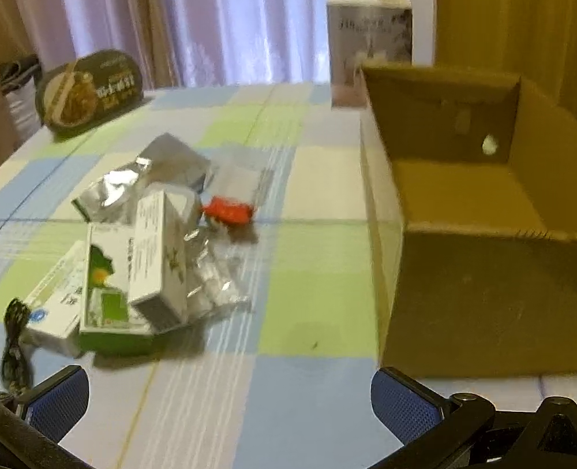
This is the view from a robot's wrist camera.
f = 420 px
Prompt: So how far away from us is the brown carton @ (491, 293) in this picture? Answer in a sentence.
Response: Measured from the camera, the brown carton @ (491, 293) is 23.4 centimetres away.

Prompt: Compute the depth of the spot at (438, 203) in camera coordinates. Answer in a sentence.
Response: Measured from the camera, the spot at (438, 203) is 47.0 centimetres away.

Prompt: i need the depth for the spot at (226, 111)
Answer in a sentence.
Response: The camera sees the spot at (226, 111) at a depth of 70.9 centimetres.

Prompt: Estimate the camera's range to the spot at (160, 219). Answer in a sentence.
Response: Seen from the camera, the spot at (160, 219) lies at a depth of 33.6 centimetres.

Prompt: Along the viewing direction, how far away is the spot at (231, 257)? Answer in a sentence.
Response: From the lens, the spot at (231, 257) is about 41.0 centimetres away.

